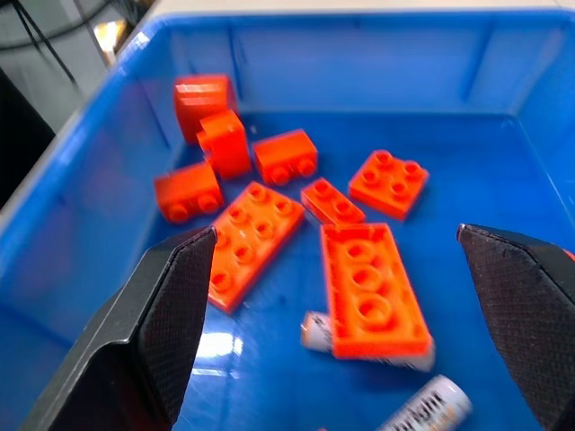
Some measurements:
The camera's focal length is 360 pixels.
For this image, determine the depth of point [522, 31]. I need it in m.

Point [522, 31] sits about 0.196 metres away.

At what distance from the camera does point [145, 215] appear in m?

Around 0.186 metres.

Could you figure out which of point [154, 105] and point [506, 286] is farther away?

That's point [154, 105].

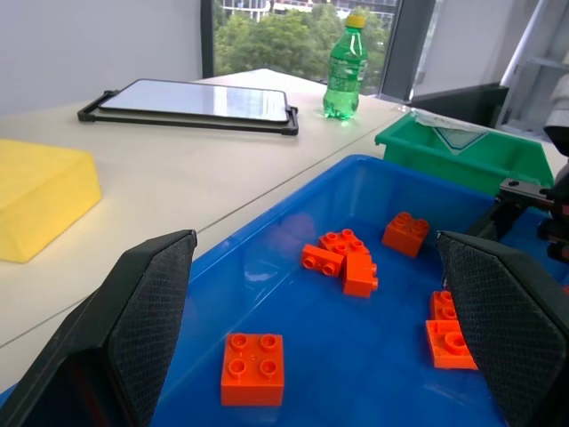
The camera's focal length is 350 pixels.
For this image, determine the depth of point [83, 213]. I need it in m.

Point [83, 213] sits about 0.305 metres away.

At what distance from the camera does point [346, 322] appear in m?

Around 0.229 metres.

Could you figure out which of point [389, 282] and point [144, 303] is farther away?

That's point [389, 282].

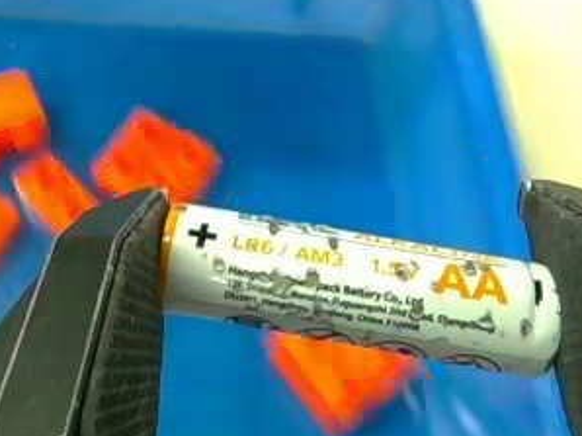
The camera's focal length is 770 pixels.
For this image, determine the depth of point [448, 108]. I need it in m.

Point [448, 108] sits about 0.242 metres away.

At what distance from the camera does point [315, 286] appear in m?

Around 0.093 metres.

